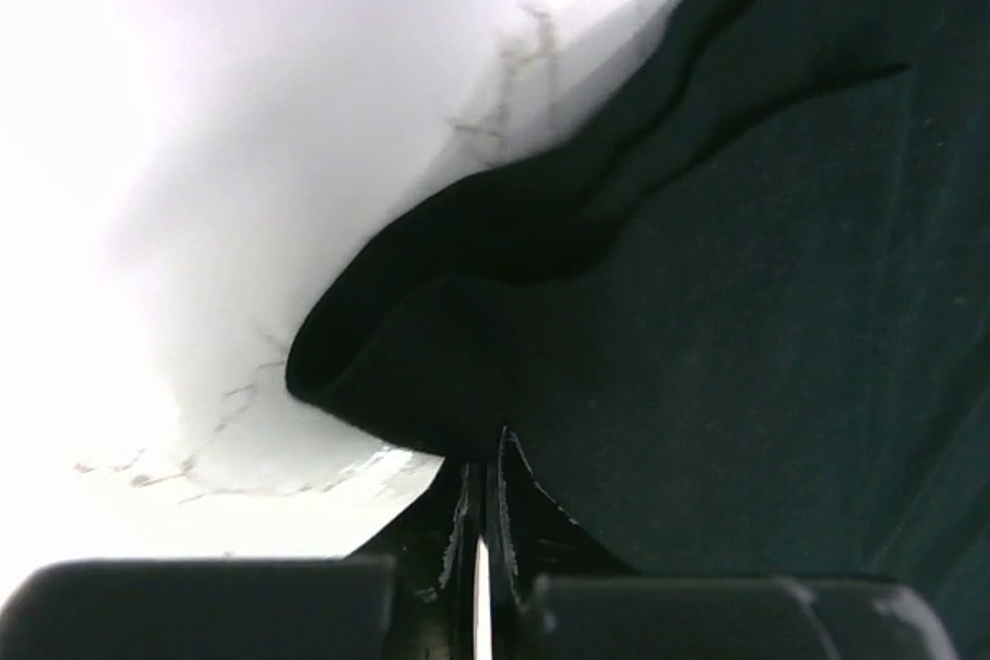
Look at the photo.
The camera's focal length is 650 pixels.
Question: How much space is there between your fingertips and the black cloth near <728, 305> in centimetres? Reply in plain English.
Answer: The Euclidean distance from the gripper fingertips to the black cloth near <728, 305> is 7.1 centimetres.

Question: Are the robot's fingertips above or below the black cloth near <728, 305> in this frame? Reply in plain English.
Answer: The robot's fingertips appear below the black cloth near <728, 305> in the frame.

